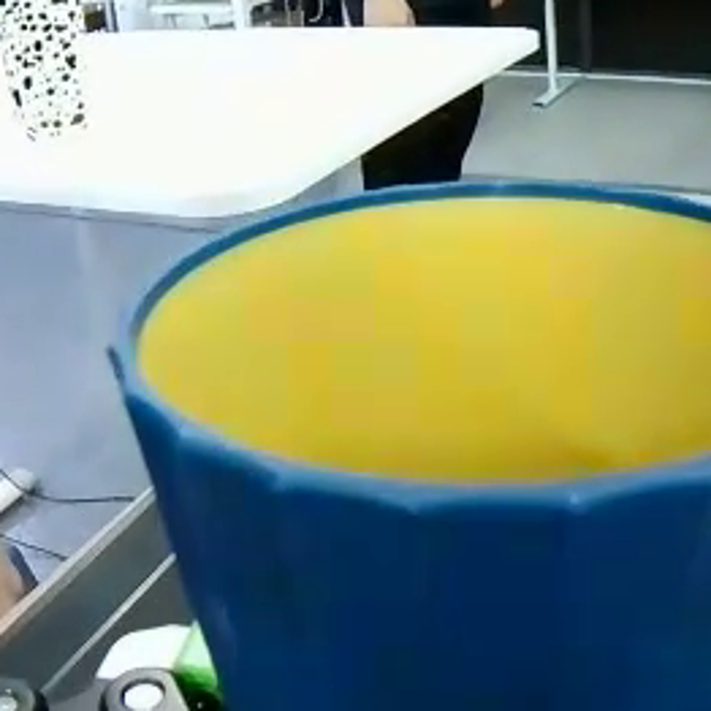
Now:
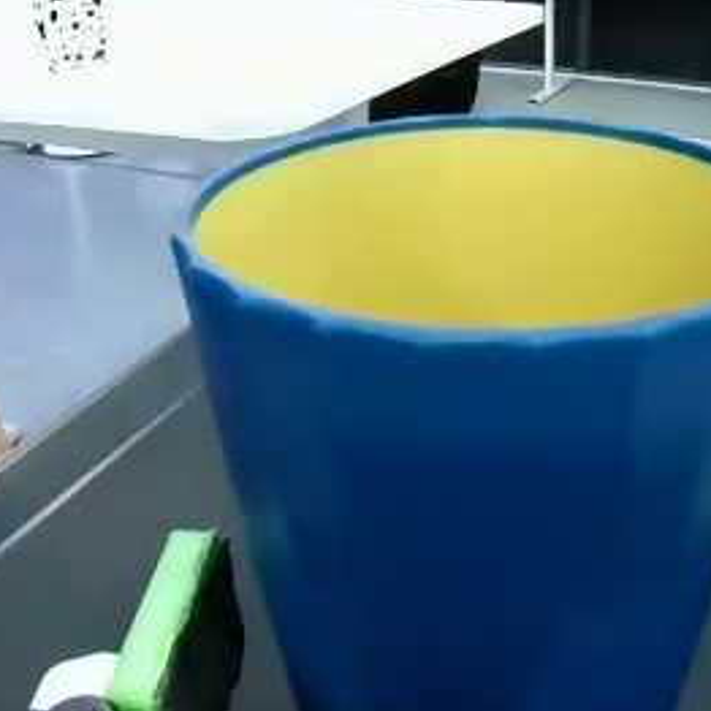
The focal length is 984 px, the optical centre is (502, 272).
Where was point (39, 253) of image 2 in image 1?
[48, 290]
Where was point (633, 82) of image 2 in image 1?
[638, 80]
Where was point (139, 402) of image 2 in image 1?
[116, 581]
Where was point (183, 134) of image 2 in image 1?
[167, 209]
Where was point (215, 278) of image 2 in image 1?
moved
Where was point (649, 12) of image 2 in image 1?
[650, 8]
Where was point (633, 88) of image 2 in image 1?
[638, 85]
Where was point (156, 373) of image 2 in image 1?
[132, 544]
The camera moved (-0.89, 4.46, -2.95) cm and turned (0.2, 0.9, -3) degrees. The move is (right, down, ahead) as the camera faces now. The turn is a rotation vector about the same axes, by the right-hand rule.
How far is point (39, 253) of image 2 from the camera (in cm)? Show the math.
Match in image 1: (48, 290)
Lens distortion: too large to triangulate
Estimated depth ~ 256.6 cm
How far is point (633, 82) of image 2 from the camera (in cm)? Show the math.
Match in image 1: (638, 80)
Lens distortion: small
Without the rotation = (638, 80) rotated by (-0.2, -0.9, 3) degrees = (632, 91)
Disparity in y = 91 - 82 = 9 px, too small to triangulate
Estimated depth ~ 435.6 cm
